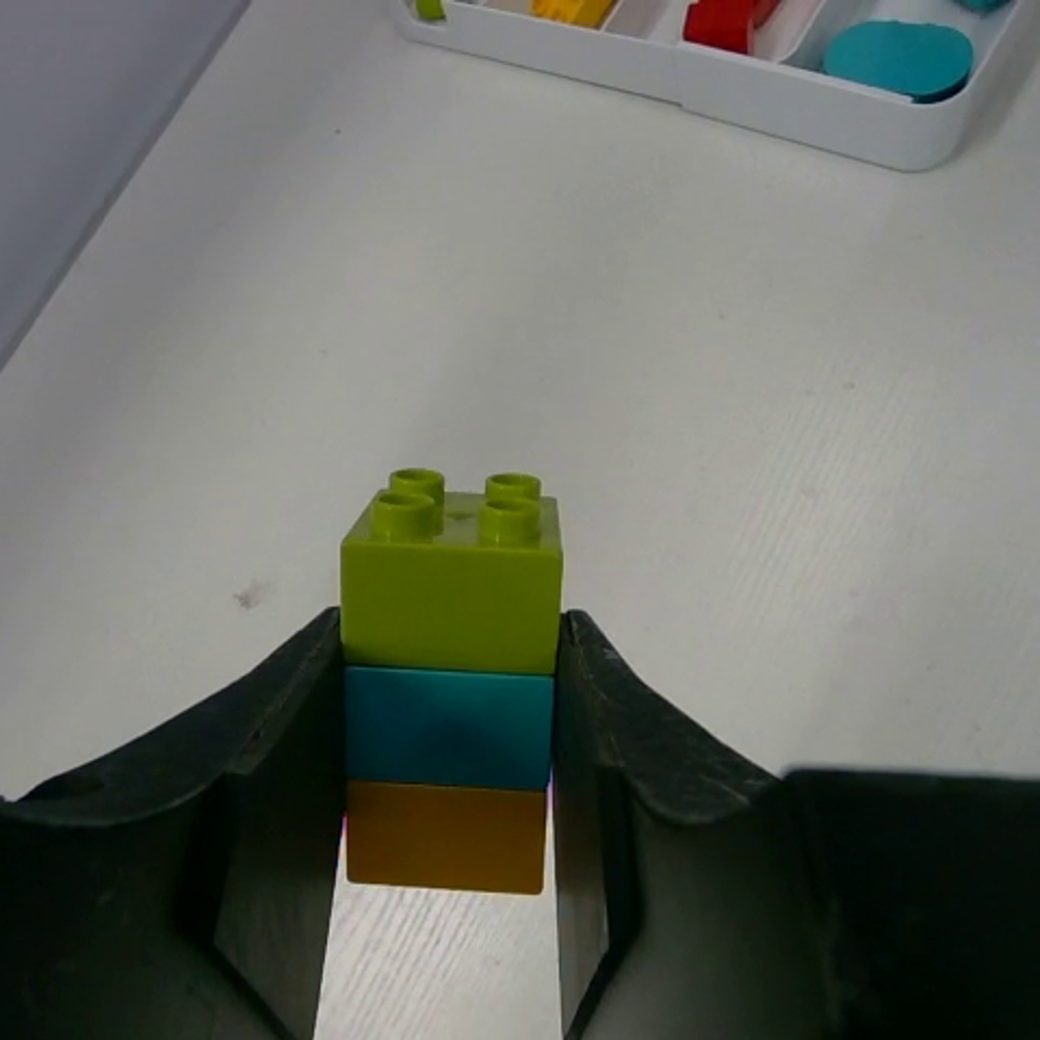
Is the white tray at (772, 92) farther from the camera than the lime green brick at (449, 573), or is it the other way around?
white tray
